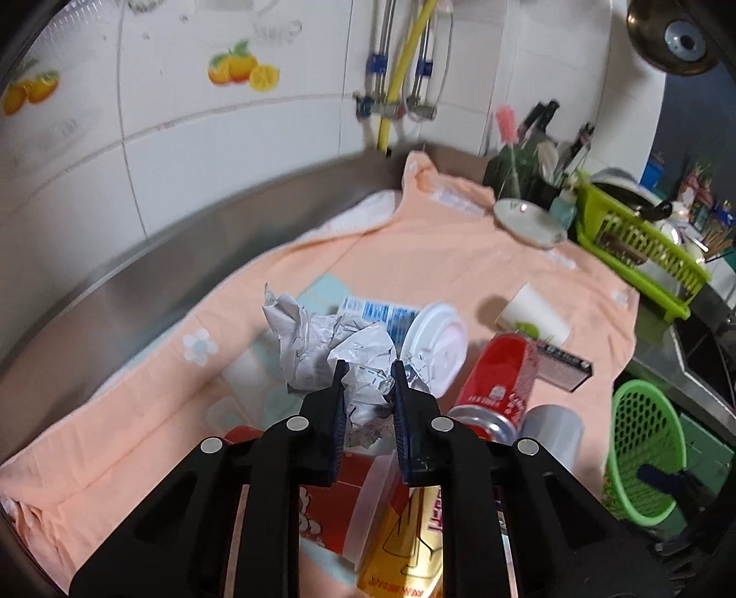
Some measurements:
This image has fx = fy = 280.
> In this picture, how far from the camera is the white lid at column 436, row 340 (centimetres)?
22.4 cm
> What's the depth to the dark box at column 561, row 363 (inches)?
9.9 in
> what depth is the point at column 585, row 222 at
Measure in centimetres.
47.2 cm
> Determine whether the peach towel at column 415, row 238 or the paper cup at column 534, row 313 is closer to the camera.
the paper cup
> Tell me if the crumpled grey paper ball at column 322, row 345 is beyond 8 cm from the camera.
yes
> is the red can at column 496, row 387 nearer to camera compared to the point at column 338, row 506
no
